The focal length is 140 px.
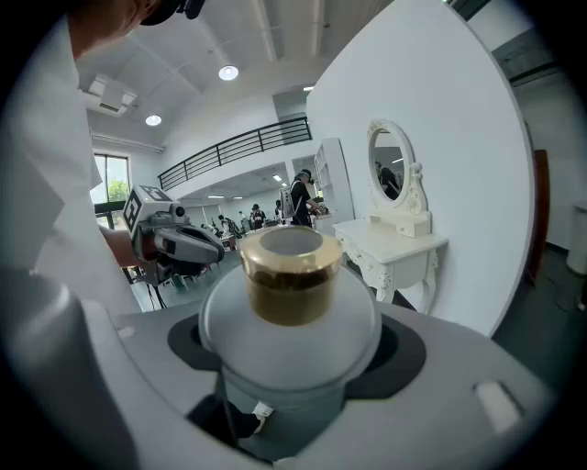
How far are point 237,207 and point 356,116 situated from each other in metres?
6.14

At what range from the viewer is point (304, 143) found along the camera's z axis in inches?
162.55

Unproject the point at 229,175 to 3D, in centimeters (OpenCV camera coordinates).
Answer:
(-238.8, -216.8, 473.0)

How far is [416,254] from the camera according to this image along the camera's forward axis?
1.940ft

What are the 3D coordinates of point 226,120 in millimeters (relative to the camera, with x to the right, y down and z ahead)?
(-2637, -4424, 4237)

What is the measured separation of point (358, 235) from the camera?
1071 millimetres

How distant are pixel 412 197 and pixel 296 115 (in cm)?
522.1

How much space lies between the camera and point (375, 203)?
1.34 meters

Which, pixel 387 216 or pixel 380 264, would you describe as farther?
pixel 387 216

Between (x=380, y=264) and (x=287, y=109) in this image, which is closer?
(x=380, y=264)

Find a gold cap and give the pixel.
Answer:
(291, 271)

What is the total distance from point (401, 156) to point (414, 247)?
737 mm

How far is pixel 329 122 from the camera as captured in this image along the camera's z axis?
2115mm

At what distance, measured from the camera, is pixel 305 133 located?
13.613 feet

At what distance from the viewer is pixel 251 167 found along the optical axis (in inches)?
179.90

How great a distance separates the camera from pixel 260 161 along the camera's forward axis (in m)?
4.48

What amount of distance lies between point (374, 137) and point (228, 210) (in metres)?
6.61

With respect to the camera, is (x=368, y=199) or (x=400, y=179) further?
(x=368, y=199)
